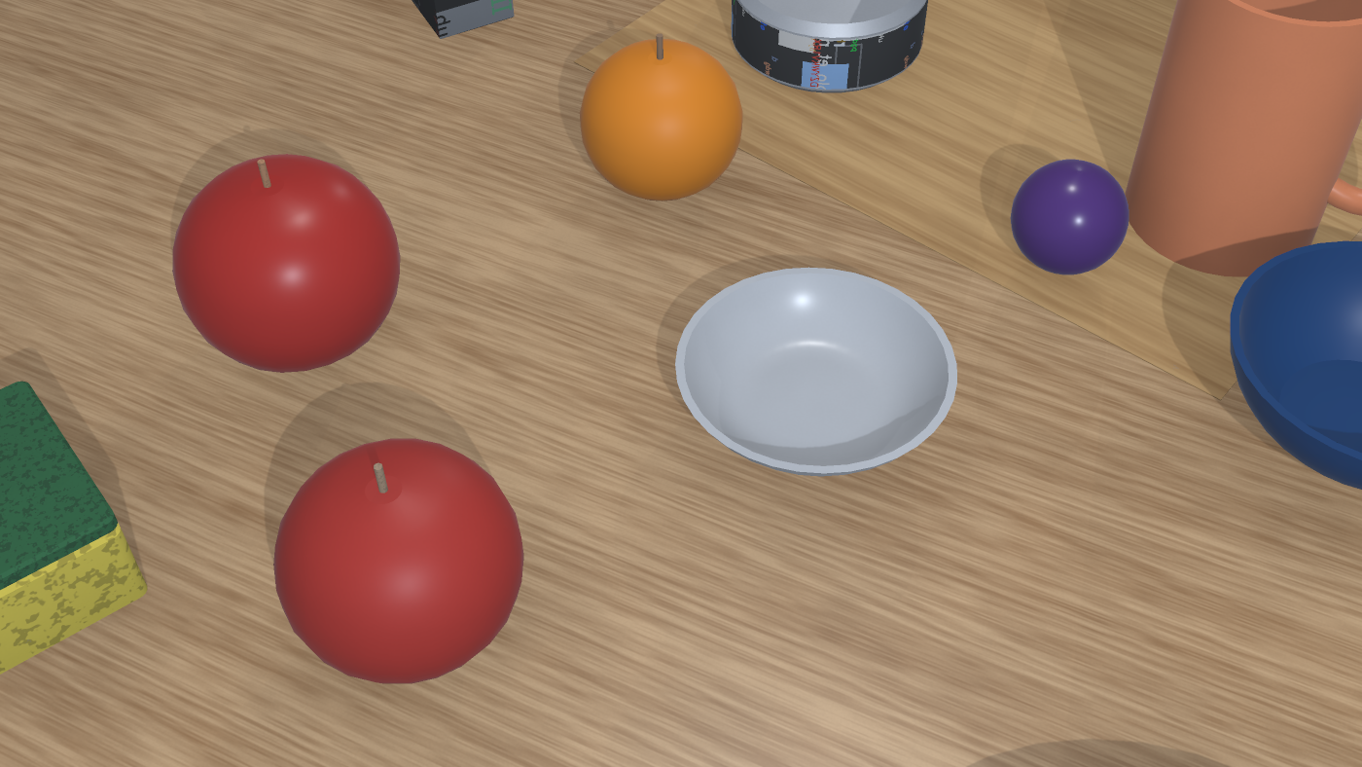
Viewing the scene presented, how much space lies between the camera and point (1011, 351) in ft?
1.815

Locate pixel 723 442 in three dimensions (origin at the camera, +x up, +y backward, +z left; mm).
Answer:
(-19, -496, -14)

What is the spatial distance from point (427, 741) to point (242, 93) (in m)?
0.333

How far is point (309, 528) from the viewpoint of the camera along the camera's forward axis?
1.396 ft

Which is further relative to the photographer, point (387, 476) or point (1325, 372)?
point (1325, 372)

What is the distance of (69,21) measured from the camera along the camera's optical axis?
2.289ft

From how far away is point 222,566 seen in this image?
0.492 metres

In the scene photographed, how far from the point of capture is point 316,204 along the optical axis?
507 mm

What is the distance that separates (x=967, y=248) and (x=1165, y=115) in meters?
0.087

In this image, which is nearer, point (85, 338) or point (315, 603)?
point (315, 603)

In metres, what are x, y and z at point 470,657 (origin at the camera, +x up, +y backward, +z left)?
(-0.079, -0.442, 0.061)

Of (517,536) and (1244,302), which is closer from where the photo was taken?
(517,536)

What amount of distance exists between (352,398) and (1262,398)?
30.6cm

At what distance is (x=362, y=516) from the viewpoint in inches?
16.62

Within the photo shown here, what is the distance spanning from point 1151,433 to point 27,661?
0.373 m

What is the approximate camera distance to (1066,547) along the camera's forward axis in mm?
494

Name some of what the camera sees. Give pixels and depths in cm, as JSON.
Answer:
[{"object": "bowl", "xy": [816, 371], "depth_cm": 54.2}]

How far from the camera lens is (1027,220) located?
1.832 feet
